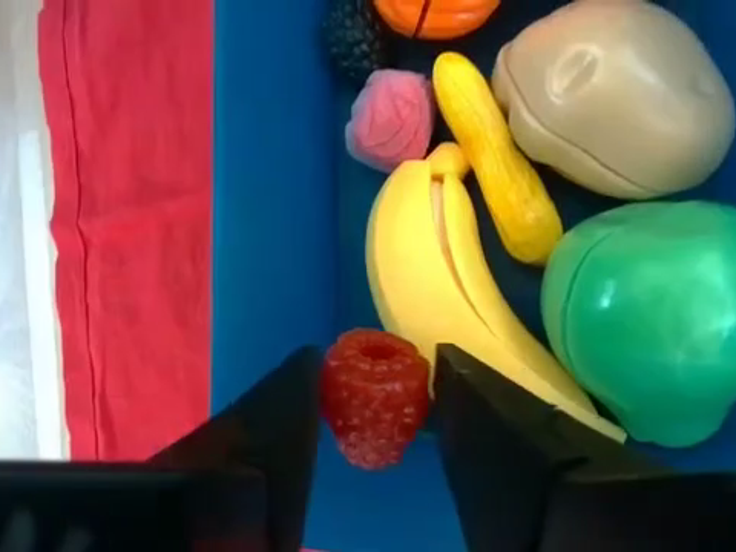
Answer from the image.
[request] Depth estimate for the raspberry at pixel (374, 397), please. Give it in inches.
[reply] Roughly 3.5 in from the viewpoint.
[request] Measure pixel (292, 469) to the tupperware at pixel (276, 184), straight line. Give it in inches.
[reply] Approximately 3.1 in.
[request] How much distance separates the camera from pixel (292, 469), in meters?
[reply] Approximately 0.070 m.
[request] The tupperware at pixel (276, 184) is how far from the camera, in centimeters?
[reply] Depth: 12.9 cm.
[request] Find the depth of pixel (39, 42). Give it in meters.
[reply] 0.214 m from the camera.
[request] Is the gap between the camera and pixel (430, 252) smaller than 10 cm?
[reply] Nope.
